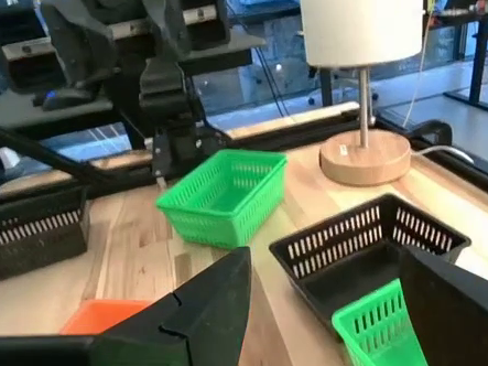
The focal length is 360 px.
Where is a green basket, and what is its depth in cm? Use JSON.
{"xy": [206, 215], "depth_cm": 39.9}
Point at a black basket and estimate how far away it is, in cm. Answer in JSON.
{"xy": [338, 257], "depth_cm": 39.1}
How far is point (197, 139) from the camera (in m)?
0.62
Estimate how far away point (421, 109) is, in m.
3.04
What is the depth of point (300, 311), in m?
0.34
